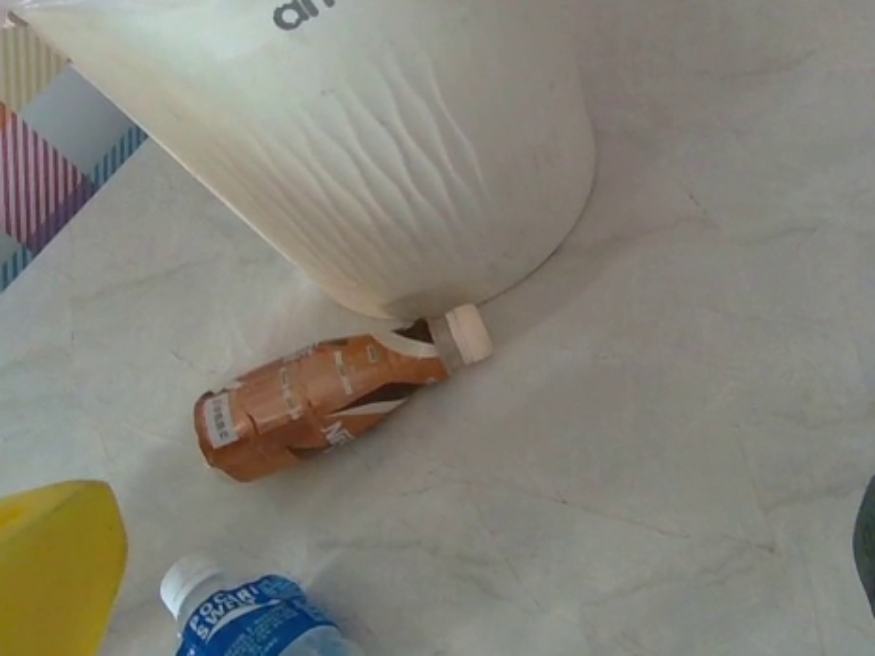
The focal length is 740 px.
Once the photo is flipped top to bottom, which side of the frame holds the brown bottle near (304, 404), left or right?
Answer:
Left
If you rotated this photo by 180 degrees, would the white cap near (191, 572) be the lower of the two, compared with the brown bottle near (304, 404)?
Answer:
No
